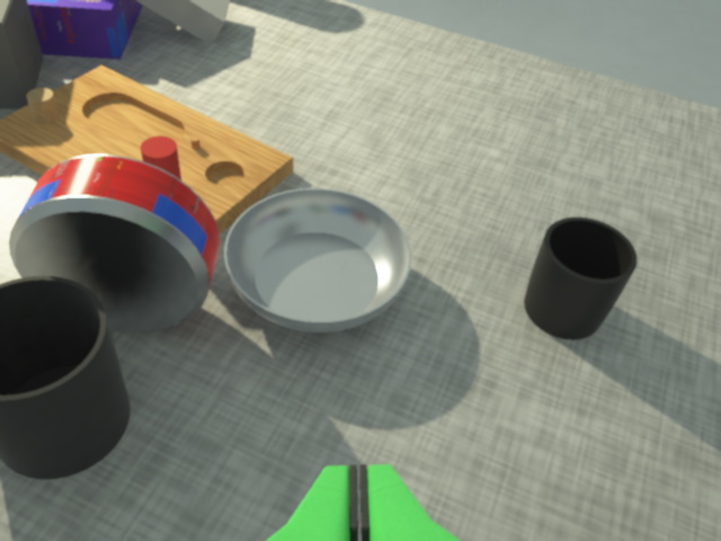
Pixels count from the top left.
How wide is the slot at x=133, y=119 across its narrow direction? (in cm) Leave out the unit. 3.4
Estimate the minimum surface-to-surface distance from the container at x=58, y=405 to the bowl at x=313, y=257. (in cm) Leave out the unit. 6.2
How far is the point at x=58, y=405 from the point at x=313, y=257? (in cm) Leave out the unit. 15.6
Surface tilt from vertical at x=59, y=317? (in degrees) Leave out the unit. 1
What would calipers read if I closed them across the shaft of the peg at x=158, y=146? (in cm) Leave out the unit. 1.8
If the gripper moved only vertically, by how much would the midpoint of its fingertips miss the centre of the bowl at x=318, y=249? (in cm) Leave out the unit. 16.5
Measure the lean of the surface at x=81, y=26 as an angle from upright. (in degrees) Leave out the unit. 0
